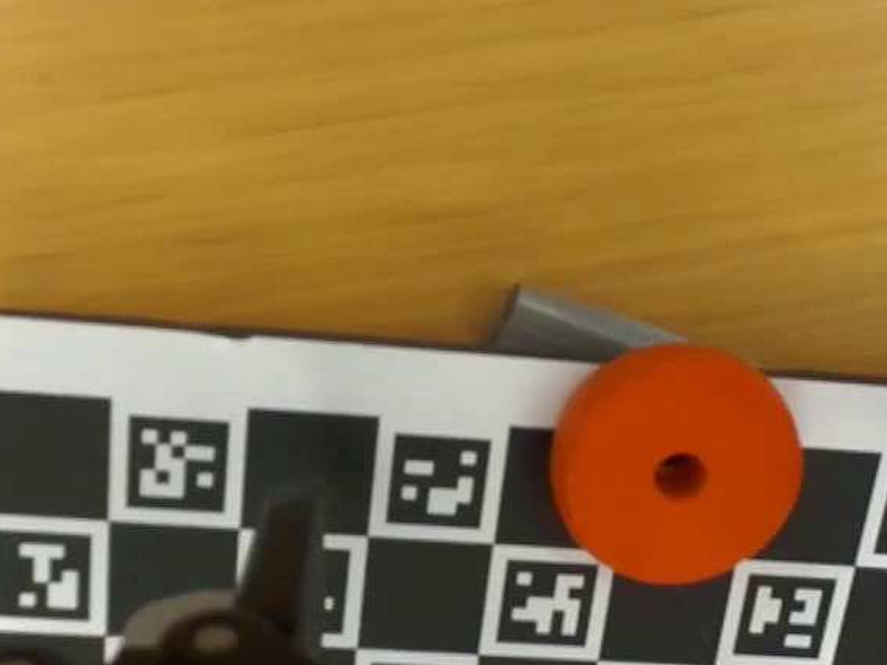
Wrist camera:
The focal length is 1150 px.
the orange disc @ <673, 440> width across: 3.8 cm
